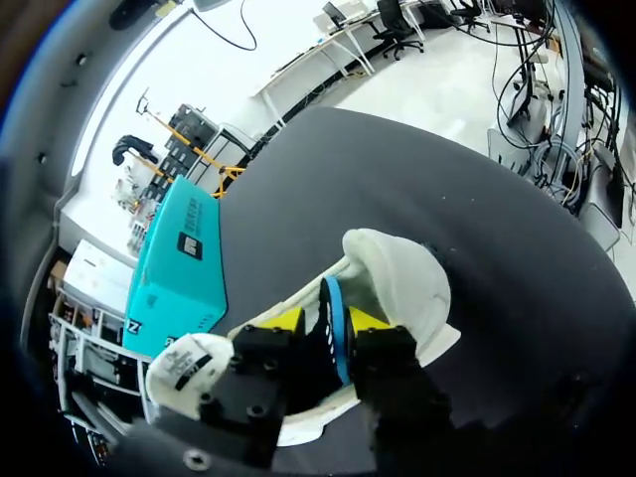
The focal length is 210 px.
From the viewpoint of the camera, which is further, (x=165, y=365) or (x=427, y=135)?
(x=427, y=135)

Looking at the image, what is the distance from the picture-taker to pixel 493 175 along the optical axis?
15.7 cm

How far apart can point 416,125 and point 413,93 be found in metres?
0.543

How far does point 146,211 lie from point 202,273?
3263 mm

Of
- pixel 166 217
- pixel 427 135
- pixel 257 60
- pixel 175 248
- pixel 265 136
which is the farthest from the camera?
pixel 265 136

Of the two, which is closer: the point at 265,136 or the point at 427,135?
the point at 427,135

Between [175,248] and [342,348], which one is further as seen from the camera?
[175,248]

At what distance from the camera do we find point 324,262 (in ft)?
0.788

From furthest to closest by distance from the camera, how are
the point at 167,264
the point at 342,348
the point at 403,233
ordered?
the point at 167,264, the point at 403,233, the point at 342,348

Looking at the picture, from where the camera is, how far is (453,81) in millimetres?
1252

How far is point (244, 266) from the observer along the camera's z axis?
33.6cm

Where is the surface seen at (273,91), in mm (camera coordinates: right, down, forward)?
(-681, -1997, 2391)

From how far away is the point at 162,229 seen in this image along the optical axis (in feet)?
0.999

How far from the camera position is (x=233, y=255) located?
0.378 meters

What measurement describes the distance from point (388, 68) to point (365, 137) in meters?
2.779

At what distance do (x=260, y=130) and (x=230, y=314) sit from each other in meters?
2.982

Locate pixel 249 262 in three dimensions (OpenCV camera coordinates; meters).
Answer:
(-0.120, 0.048, 0.333)

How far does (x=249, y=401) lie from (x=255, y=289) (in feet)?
0.849

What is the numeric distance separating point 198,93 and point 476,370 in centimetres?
316.0

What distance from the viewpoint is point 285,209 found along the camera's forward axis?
0.338 m

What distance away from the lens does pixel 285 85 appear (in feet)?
7.898

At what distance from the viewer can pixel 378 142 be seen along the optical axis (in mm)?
283

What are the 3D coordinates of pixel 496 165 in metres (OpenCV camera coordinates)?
(0.188, -0.074, 0.158)
